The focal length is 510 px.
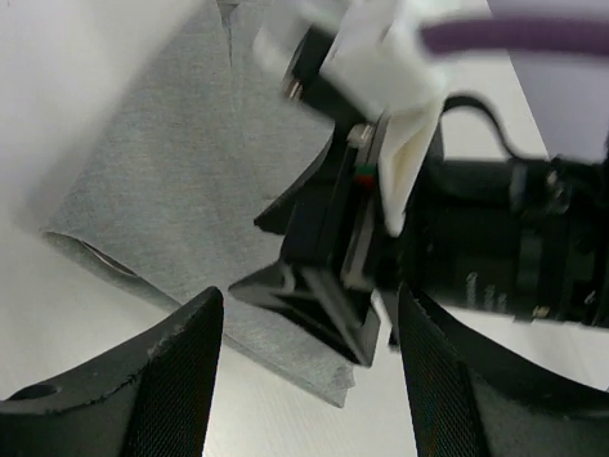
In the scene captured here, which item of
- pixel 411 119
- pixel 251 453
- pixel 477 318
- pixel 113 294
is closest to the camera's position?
pixel 411 119

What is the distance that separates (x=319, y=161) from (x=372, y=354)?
9.0 centimetres

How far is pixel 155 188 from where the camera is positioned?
1.055ft

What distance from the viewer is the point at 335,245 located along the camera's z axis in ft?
0.490

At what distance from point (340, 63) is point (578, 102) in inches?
26.85

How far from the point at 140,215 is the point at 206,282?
5.8 centimetres

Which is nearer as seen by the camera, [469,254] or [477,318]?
[469,254]

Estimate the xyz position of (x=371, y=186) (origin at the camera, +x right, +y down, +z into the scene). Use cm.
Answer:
(2.1, -1.3, 15.8)

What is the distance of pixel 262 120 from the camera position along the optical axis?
39.8 cm

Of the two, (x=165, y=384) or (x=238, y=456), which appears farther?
(x=238, y=456)

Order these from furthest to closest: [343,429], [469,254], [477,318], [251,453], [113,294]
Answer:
[477,318] > [343,429] > [251,453] > [113,294] > [469,254]

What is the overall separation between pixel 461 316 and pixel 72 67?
15.46 inches

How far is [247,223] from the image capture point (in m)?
0.366

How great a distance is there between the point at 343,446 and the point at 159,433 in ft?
1.051

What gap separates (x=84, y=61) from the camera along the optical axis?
0.325m

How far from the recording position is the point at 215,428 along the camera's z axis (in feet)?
1.056

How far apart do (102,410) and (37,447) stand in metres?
0.015

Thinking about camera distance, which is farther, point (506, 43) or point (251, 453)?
point (251, 453)

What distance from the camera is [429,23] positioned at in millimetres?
100

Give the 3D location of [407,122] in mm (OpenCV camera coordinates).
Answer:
(27, -28, 133)

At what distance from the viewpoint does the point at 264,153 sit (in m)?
0.393

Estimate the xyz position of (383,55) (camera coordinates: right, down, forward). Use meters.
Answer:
(0.016, -0.035, 0.101)

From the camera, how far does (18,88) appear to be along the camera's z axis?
0.298 m
